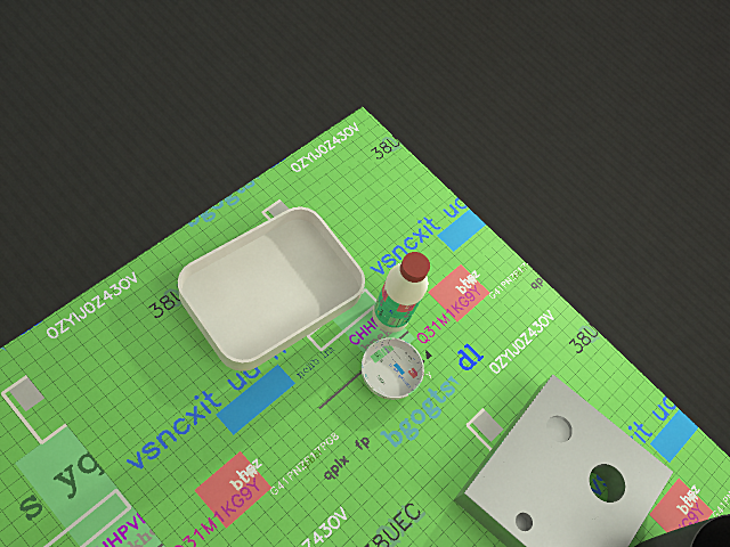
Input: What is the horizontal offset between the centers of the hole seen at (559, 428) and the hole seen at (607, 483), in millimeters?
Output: 75
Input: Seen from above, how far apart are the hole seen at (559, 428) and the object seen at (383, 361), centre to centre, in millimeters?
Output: 194
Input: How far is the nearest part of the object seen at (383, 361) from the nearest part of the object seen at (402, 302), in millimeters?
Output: 15
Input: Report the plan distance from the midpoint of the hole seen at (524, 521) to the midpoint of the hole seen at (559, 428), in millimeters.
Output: 112
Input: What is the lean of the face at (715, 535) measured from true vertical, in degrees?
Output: 1
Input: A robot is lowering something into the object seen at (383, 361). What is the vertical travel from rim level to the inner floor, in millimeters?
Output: 15
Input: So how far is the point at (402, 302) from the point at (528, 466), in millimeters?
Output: 222
